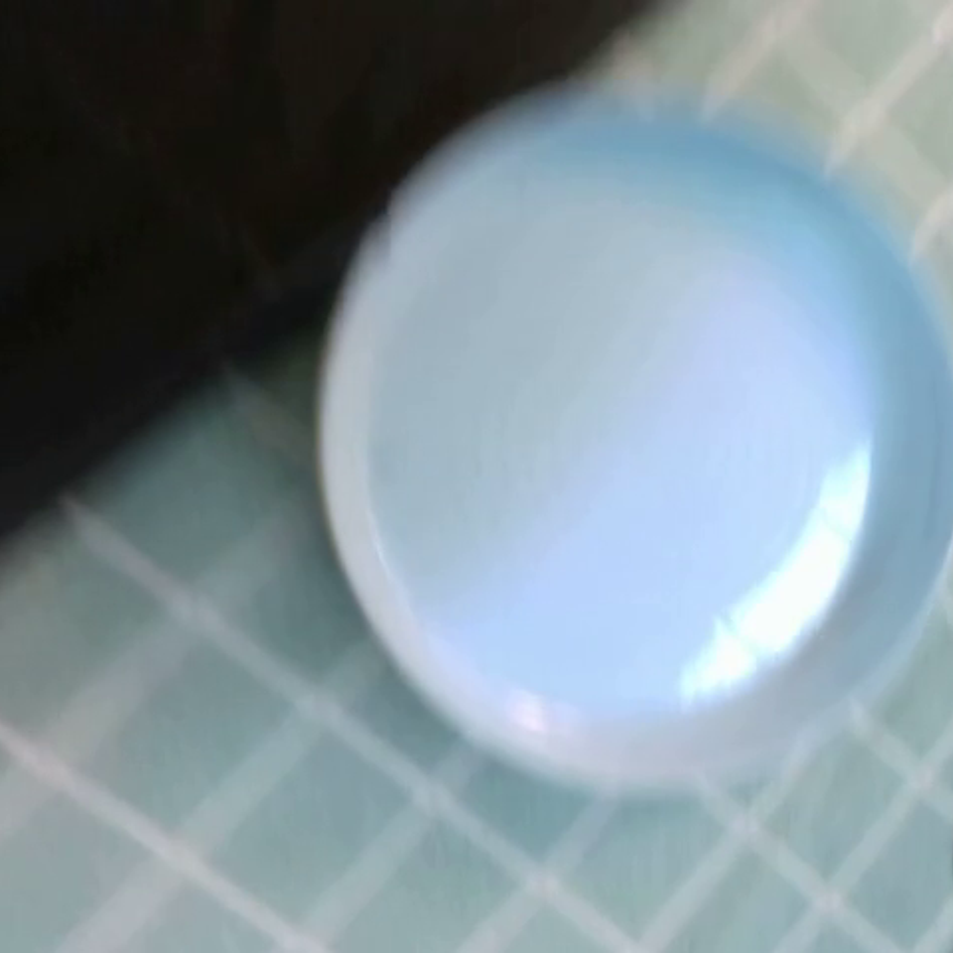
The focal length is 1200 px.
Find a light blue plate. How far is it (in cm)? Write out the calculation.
Pixel: (640, 425)
Opposite edges: (542, 775), (732, 129)
Span in the image = √((732 − 542)² + (775 − 129)²) = 673 px
Real span ≈ 19.1 cm
Depth = focal length × real span / span in the image = 1200 × 19.1 / 673 = 34.1 cm
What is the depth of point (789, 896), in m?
0.386
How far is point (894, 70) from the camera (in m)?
0.422
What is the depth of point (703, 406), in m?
0.364
